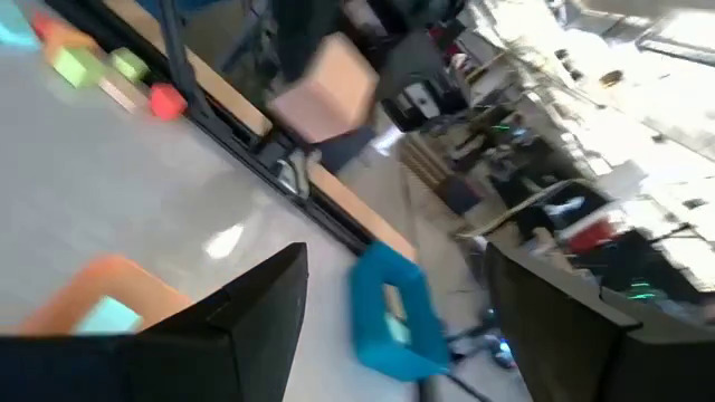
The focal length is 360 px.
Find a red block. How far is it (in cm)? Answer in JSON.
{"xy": [168, 102], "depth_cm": 47.6}
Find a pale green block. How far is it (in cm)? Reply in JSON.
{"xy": [127, 63], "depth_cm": 46.2}
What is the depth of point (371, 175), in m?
3.380
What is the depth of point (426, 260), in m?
3.034
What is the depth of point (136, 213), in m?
0.370
